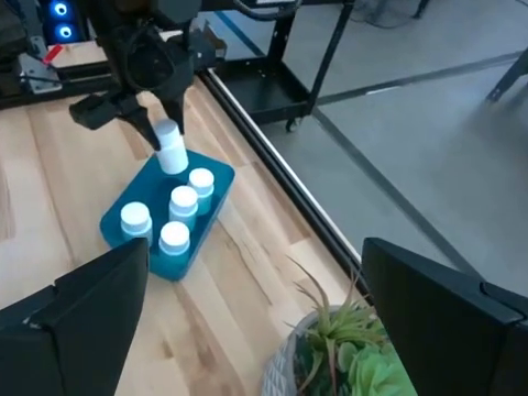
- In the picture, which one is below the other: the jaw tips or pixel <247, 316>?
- Pixel <247, 316>
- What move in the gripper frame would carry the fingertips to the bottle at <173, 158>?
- Left: 0.090 meters / down: 0.069 meters / forward: 0.379 meters
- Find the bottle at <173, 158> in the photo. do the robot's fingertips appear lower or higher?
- Lower
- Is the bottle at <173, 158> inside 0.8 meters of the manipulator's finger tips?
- Yes
